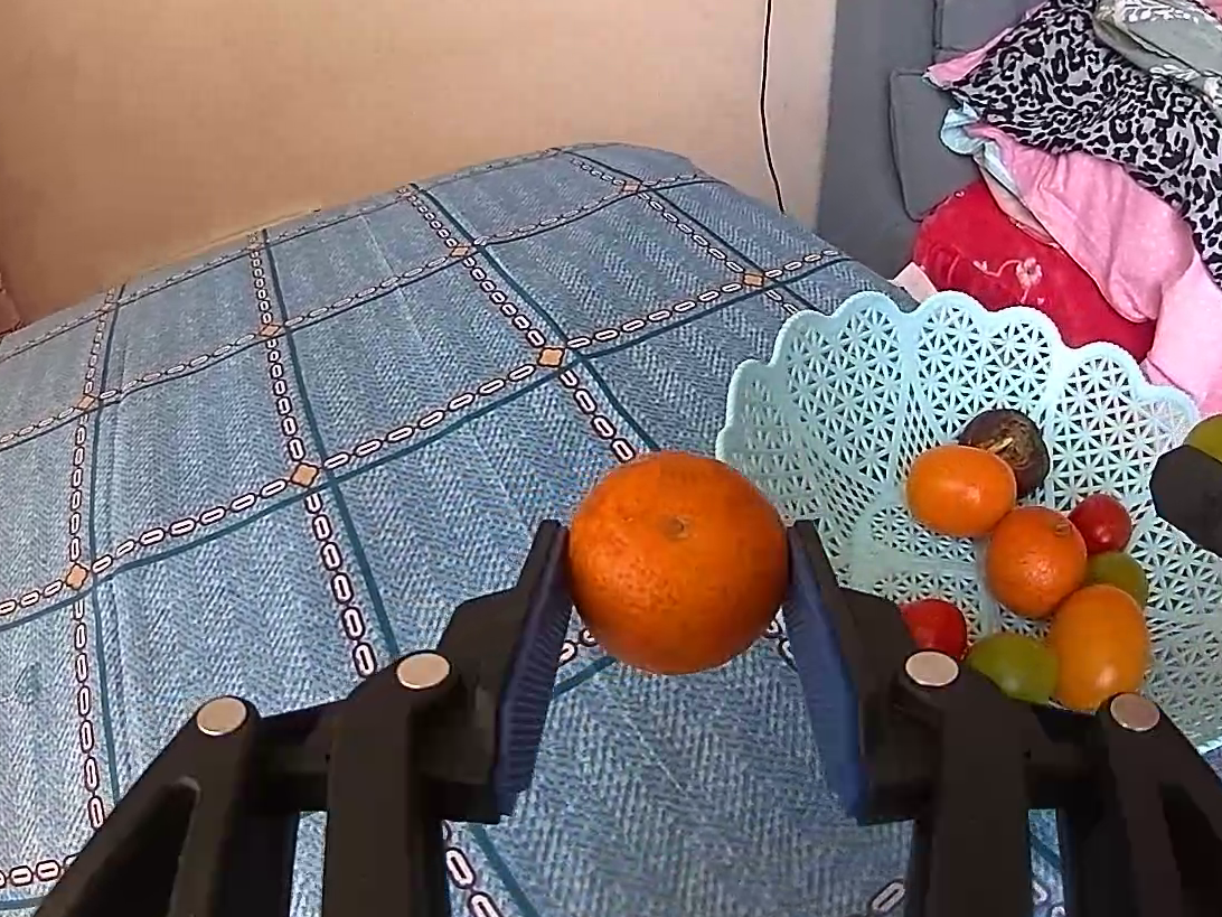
Query: Tell me whether the orange near 676,546 has to head closer to the camera or farther from the camera to reach the red tomato near 937,623.
A: closer B: farther
Result: B
Query: With the pale blue lattice basket near 825,426 as the destination, does the orange near 676,546 travel closer to the camera or farther from the camera?
A: farther B: closer
Result: A
Query: In terms of the image's left and right, which way does the blue patterned cloth near 246,471 go to reach the pale blue lattice basket near 825,426?
A: left B: right
Result: B
Query: Which direction, right or left, gets the blue patterned cloth near 246,471 over to the orange near 676,546?
A: right B: left
Result: A
Query: Which direction, right or left, would a robot push the red tomato near 937,623 to get it to the blue patterned cloth near 246,471?
A: right B: left
Result: B
Query: Measured from the camera, is the blue patterned cloth near 246,471 closer or farther than the orange near 676,546?
A: closer B: farther
Result: B
Query: For the red tomato near 937,623 to reach the pale blue lattice basket near 825,426, which vertical direction in the image does it need to move?
A: down B: up
Result: B
Query: For reaching the red tomato near 937,623, does the blue patterned cloth near 246,471 go up or down in the picture?
A: up B: down
Result: B
